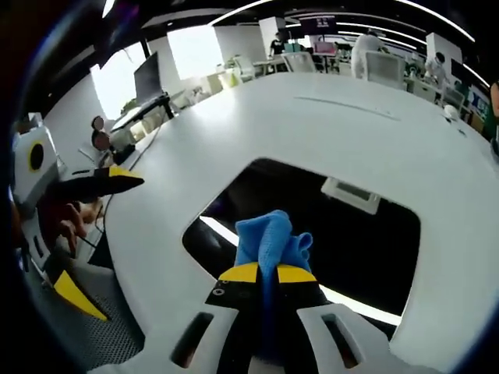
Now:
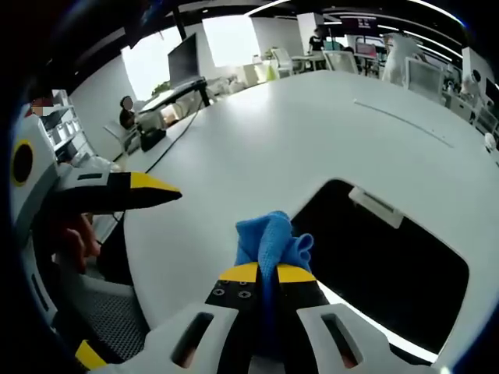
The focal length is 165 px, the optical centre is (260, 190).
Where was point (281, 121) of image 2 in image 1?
[229, 123]
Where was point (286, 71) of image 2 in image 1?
[249, 77]
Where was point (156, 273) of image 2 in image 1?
[131, 252]
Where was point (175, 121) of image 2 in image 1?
[144, 136]
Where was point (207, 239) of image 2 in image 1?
[168, 218]
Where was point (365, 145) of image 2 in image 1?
[298, 130]
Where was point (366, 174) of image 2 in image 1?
[294, 151]
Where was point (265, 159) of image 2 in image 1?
[212, 154]
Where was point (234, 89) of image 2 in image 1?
[199, 100]
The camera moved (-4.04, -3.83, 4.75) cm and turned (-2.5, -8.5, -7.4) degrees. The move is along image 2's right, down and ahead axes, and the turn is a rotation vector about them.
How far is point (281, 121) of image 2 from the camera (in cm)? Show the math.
Same point in image 1: (229, 123)
Lens distortion: too large to triangulate
Depth by eye ≈ 31.3 cm
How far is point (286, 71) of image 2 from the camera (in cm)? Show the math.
Same point in image 1: (249, 77)
Lens distortion: too large to triangulate
Depth by eye ≈ 276.0 cm
